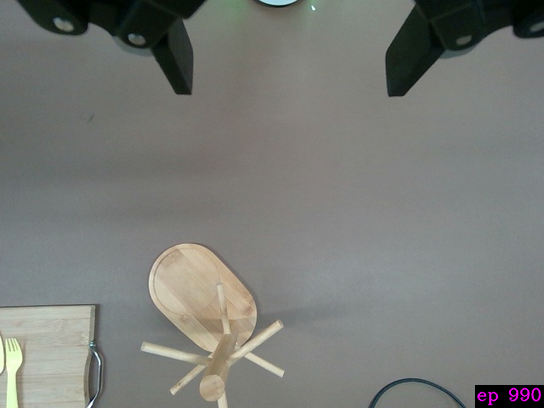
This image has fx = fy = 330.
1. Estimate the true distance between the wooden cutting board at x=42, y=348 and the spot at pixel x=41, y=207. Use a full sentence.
The straight-line distance between the wooden cutting board at x=42, y=348 and the spot at pixel x=41, y=207 is 250 mm.
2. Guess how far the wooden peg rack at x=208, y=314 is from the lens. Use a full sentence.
In this image, the depth of the wooden peg rack at x=208, y=314 is roughly 588 mm.
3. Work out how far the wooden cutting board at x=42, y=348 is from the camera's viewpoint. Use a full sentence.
The image puts the wooden cutting board at x=42, y=348 at a depth of 562 mm.
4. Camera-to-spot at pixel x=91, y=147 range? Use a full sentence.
From where the picture was taken, the spot at pixel x=91, y=147 is about 641 mm away.
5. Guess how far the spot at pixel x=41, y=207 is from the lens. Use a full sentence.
The z-distance from the camera to the spot at pixel x=41, y=207 is 619 mm.
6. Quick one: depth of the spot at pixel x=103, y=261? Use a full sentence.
The spot at pixel x=103, y=261 has a depth from the camera of 606 mm.
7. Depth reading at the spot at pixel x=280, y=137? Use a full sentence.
Relative to the camera, the spot at pixel x=280, y=137 sits at a depth of 658 mm.
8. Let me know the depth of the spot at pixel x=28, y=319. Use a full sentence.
From the viewpoint of this photo, the spot at pixel x=28, y=319 is 570 mm away.
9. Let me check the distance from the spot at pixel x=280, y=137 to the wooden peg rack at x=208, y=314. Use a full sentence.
The direct distance between the spot at pixel x=280, y=137 and the wooden peg rack at x=208, y=314 works out to 362 mm.
